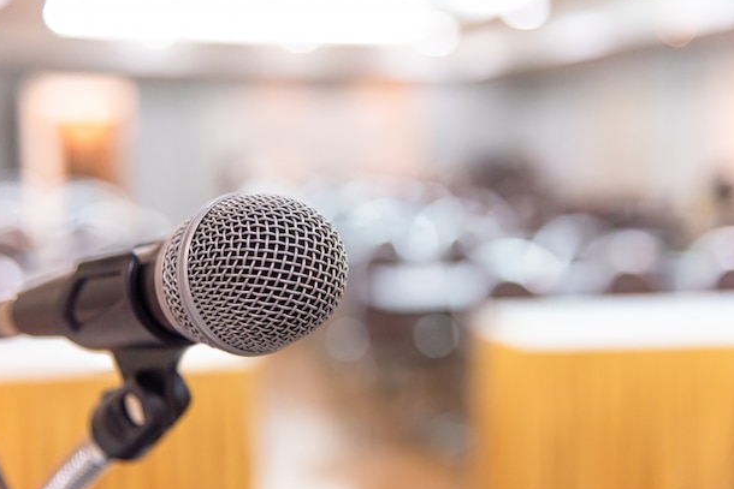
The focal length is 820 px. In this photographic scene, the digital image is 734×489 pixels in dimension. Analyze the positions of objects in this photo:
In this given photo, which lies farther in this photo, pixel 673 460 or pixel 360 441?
pixel 360 441

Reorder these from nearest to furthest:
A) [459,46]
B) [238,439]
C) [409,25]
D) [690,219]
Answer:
1. [238,439]
2. [409,25]
3. [690,219]
4. [459,46]

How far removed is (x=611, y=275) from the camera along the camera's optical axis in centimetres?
396

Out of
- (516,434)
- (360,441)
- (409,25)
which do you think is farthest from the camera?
(409,25)

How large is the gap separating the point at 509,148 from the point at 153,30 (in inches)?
314

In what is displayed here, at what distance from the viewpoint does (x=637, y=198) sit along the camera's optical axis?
10.7m

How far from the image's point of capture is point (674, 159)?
1087 centimetres

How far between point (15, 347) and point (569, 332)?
157 centimetres

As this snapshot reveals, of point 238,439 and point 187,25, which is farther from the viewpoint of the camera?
point 187,25

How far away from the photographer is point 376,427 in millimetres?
4441

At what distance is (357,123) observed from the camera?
13.9 metres

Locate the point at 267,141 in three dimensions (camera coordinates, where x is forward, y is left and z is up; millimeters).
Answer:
(13575, 1637, 1707)

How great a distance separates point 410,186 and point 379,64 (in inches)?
78.5

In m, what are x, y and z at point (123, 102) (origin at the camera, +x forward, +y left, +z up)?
(12.58, 3.73, 2.17)

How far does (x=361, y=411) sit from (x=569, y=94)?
1001 cm

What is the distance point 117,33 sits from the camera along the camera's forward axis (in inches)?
345

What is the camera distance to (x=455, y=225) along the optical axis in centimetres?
694

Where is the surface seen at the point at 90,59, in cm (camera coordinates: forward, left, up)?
(1165, 391, 262)

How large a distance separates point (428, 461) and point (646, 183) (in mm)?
8393

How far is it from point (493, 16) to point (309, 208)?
28.0ft

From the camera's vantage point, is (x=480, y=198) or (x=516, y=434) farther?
(x=480, y=198)

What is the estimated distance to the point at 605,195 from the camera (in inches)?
478

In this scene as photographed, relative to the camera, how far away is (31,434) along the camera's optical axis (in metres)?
1.98
